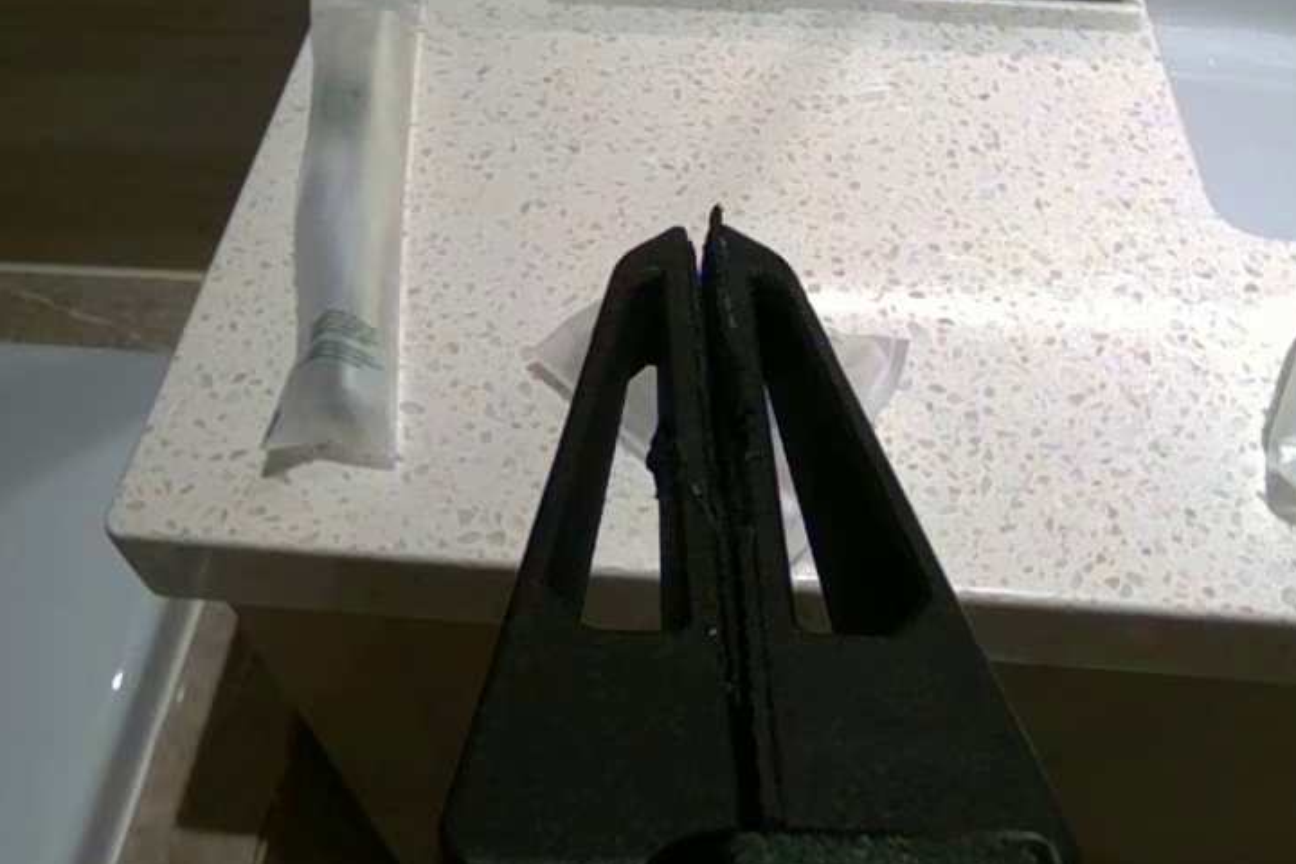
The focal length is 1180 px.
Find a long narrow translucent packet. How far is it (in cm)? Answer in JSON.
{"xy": [344, 224], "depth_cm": 35.4}
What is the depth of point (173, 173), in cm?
63.9
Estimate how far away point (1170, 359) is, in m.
0.331
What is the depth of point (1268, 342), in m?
0.334
